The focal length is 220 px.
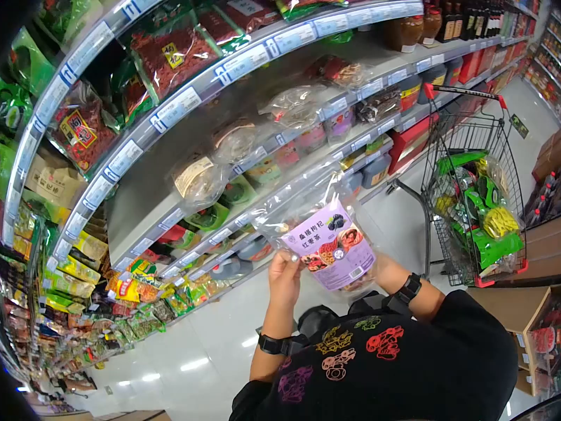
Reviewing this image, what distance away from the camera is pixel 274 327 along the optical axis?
0.35 meters

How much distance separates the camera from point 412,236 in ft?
4.22

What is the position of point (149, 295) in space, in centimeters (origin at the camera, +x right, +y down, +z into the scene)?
(-73.1, 46.4, 96.8)

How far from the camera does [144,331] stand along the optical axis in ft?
4.87

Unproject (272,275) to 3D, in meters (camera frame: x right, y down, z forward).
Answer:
(-0.016, 0.112, 0.363)

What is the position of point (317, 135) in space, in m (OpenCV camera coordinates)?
(0.125, -0.259, 0.705)

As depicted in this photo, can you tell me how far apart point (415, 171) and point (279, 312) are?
1.42 m

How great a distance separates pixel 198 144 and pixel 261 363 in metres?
0.66

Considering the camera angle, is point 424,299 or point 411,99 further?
point 411,99

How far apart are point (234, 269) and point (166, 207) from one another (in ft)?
2.39

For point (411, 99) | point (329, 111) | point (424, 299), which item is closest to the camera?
point (424, 299)

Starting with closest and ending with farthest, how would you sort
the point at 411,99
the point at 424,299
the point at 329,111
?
the point at 424,299
the point at 329,111
the point at 411,99

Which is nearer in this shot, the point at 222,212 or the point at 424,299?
the point at 424,299

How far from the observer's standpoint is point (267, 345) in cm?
35.2

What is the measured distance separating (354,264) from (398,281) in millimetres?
130

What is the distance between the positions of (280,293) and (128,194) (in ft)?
2.40

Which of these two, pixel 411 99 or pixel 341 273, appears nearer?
pixel 341 273

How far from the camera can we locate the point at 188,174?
1.562 feet

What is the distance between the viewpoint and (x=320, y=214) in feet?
1.04

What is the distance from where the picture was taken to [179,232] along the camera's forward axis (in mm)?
684

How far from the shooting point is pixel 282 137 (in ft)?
1.73

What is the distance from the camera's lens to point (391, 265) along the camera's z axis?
37.1 centimetres

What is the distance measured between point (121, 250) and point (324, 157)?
2.585ft
